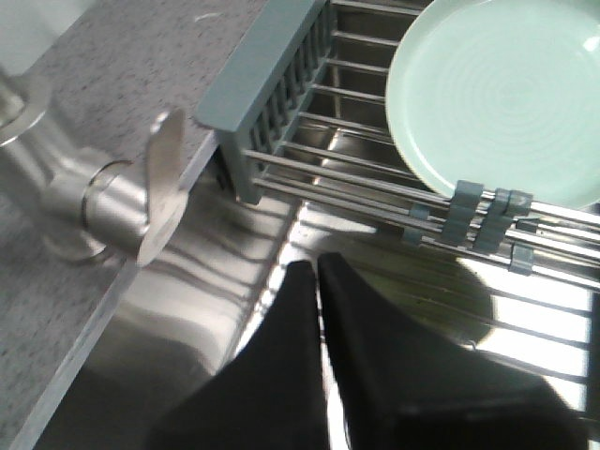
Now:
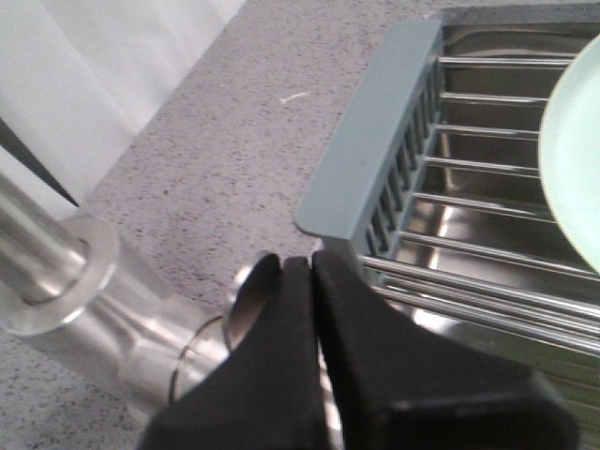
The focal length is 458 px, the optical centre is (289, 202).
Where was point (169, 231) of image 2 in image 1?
[85, 119]
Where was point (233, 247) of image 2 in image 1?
[141, 134]
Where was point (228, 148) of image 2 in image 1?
[143, 55]
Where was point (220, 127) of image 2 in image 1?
[137, 36]
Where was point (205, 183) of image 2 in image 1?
[120, 82]
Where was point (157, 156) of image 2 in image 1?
[76, 55]
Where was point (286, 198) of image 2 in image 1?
[190, 101]
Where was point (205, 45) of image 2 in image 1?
out of view
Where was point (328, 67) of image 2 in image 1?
out of view
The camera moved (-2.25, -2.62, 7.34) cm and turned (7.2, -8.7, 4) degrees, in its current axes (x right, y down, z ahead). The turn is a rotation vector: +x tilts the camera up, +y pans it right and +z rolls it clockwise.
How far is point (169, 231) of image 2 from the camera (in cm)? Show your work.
Match in image 1: (85, 119)
Lens distortion: small
Without the rotation = (85, 119) rotated by (-7.2, 8.7, -4) degrees = (163, 191)
Shift in y = 191 - 231 = -40 px
Pixels from centre = 191 - 202 = -11 px
Depth = (focal length × move down - pixels from centre × move ahead) / shift = (458 × (-2.62) - (-11) × 7.34) / (-40) = (-1199.96 - (-80.74)) / (-40) = -1119.22 / (-40) = 28.0 cm
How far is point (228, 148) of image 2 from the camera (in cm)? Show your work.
Match in image 1: (143, 55)
Lens distortion: small
Without the rotation = (143, 55) rotated by (-7.2, 8.7, -4) degrees = (213, 128)
Shift in y = 128 - 148 = -20 px
Pixels from centre = 128 - 202 = -74 px
Depth = (focal length × move down - pixels from centre × move ahead) / shift = (458 × (-2.62) - (-74) × 7.34) / (-20) = (-1199.96 - (-543.16)) / (-20) = -656.8 / (-20) = 32.8 cm
